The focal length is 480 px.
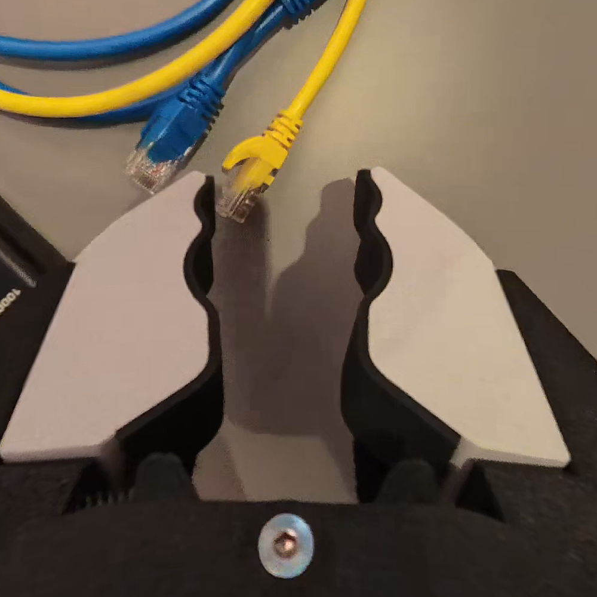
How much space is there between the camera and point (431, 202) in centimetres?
16.5

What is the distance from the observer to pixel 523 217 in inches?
6.62

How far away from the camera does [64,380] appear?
0.073 metres

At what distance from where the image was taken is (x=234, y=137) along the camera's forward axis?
6.14 inches

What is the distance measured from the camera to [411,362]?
0.077 m

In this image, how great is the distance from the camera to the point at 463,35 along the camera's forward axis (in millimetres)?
149

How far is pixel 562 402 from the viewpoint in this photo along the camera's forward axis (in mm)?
73

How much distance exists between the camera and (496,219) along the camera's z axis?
168mm

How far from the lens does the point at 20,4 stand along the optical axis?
0.140 m
